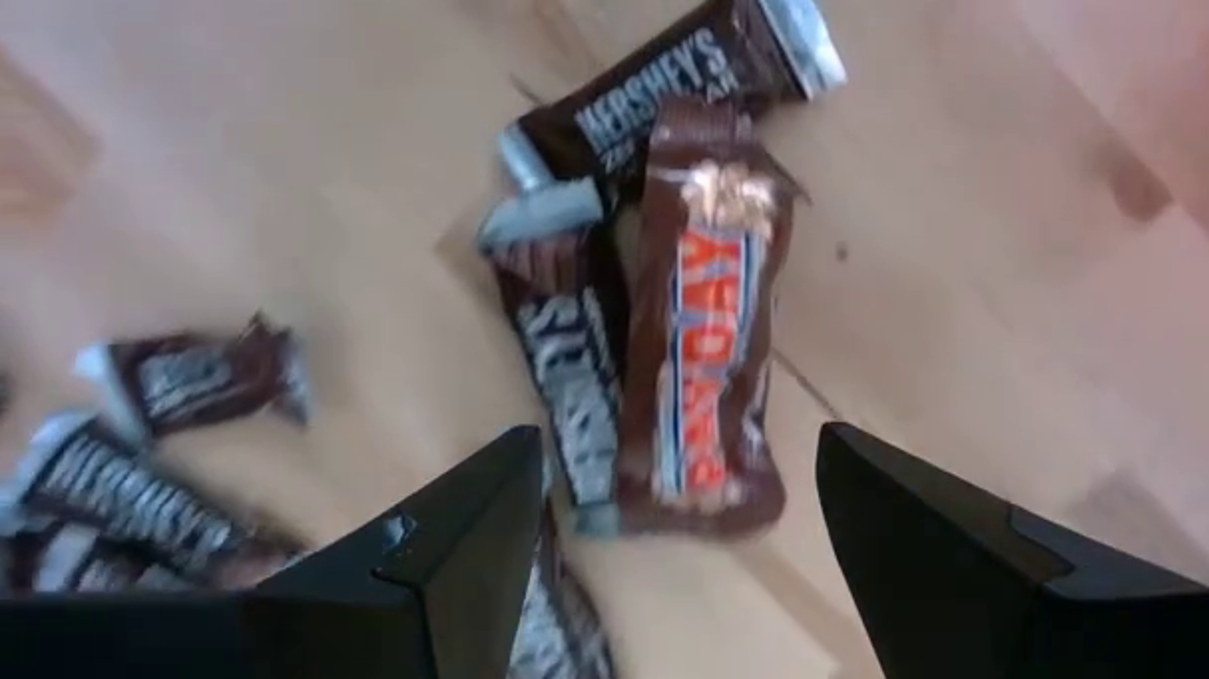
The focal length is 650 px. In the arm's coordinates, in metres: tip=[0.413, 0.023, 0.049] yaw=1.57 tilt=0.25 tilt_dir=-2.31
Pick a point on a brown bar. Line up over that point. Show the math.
Brown bar: at (698, 355)
Where the gripper would land: (708, 416)
Error right in the image: about -0.002 m
Error up in the image: about 0.013 m
Image right, in the arm's axes = (cos(yaw), sin(yaw)) = (cos(1.57), sin(1.57)) = (0.001, 1.000)
Image up, in the arm's axes = (-sin(yaw), cos(yaw)) = (-1.000, 0.001)
Move = error right * image right + error up * image up = -0.002 * (0.001, 1.000) + 0.013 * (-1.000, 0.001) = (-0.013, -0.002) m
Goal = tip + move = (0.413, 0.023) + (-0.013, -0.002) = (0.400, 0.021) m
Distance to move = sqrt((-0.013)^2 + (-0.002)^2) = 0.013 m
Lined up before the move (within 0.02 m)? 0.013 < 0.02, so yes
